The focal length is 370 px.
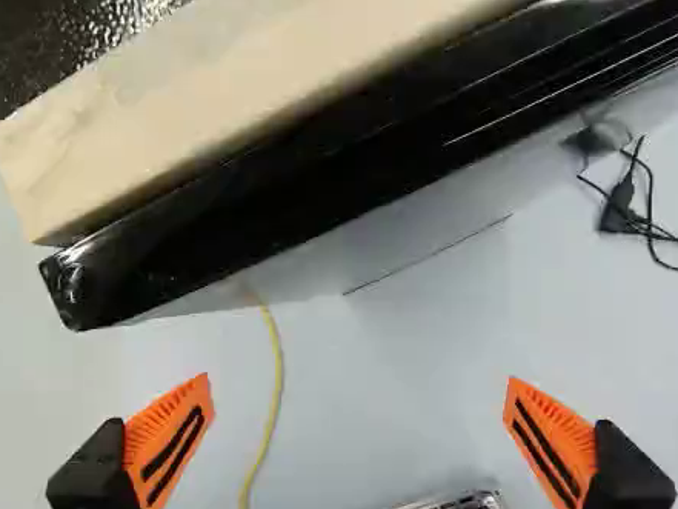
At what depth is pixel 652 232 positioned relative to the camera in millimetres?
858

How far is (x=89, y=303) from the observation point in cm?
15.1

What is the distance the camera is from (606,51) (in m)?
0.147

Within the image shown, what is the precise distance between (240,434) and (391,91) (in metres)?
0.973

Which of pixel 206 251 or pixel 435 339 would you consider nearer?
pixel 206 251

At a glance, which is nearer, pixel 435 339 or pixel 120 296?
pixel 120 296

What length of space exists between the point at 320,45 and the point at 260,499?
106.5 cm

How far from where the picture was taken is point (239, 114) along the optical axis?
152mm

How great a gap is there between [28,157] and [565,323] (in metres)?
1.002

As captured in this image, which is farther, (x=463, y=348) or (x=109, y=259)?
(x=463, y=348)

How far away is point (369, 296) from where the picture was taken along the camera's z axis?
2.994 feet

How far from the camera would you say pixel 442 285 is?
2.959 feet

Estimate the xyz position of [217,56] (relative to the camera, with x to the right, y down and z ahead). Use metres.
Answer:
(-0.046, -0.075, 0.155)

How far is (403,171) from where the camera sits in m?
0.155

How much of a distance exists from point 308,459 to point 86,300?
2.974ft

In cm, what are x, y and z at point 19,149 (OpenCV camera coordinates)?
(-13.4, -4.3, 16.6)

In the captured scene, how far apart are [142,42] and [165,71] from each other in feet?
0.052

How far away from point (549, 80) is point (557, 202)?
0.876m

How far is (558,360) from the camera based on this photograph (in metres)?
0.856

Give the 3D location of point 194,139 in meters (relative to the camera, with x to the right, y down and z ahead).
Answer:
(-0.056, -0.044, 0.154)

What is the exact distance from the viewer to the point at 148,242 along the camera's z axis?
0.152 meters
